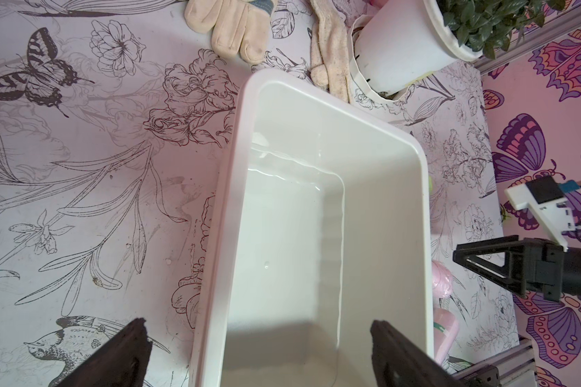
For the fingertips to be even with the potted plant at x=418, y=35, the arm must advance 33 cm.
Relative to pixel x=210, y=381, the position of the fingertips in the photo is higher.
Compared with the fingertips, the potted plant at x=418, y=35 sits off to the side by 22 cm right.
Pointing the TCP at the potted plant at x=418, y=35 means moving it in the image up.
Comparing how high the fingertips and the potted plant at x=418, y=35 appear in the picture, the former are lower.
